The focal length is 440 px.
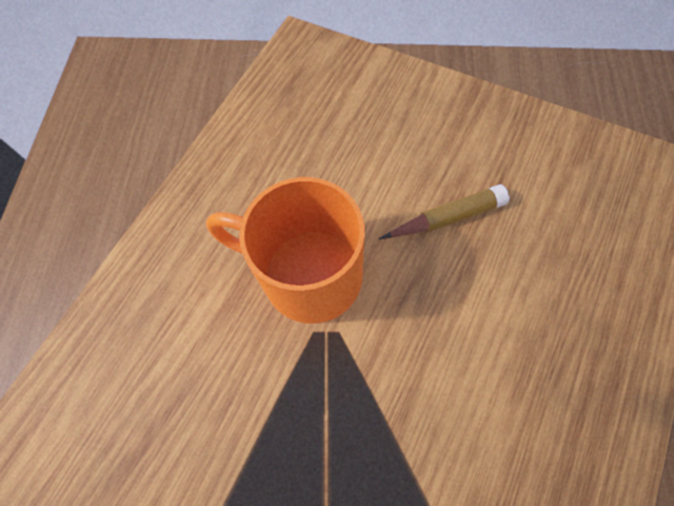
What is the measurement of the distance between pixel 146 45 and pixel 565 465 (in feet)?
1.731

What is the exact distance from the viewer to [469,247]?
0.358 m

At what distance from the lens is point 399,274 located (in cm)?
35.2

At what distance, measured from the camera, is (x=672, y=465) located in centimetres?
29.3

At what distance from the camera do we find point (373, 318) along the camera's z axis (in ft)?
1.110

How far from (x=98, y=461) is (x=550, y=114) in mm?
463

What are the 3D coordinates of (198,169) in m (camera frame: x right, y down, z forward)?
(-0.125, -0.075, 0.398)

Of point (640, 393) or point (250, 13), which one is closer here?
point (640, 393)

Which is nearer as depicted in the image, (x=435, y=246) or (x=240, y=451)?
(x=240, y=451)

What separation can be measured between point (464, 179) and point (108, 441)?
0.342m

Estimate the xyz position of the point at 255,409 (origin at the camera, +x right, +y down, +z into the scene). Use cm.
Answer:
(-5.8, 11.2, 31.6)

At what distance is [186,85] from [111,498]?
0.359m

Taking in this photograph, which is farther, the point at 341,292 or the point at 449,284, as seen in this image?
the point at 449,284

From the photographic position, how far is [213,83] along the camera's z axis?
0.438 metres

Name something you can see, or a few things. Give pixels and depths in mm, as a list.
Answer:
- mug (300, 247): 360 mm
- marker (453, 212): 353 mm

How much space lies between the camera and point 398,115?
0.413m

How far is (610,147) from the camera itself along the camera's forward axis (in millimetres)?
390

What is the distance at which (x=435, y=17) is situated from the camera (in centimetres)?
166.3
